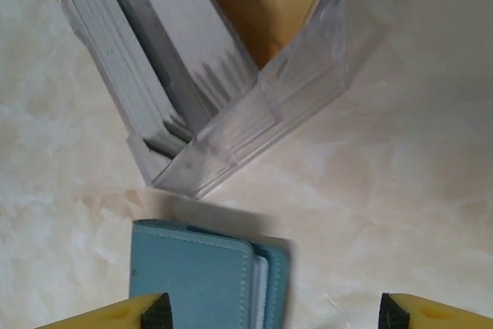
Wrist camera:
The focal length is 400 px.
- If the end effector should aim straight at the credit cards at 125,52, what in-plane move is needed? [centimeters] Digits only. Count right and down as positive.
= [-5.4, -4.7]
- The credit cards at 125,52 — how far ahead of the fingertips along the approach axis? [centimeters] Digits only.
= 7.6
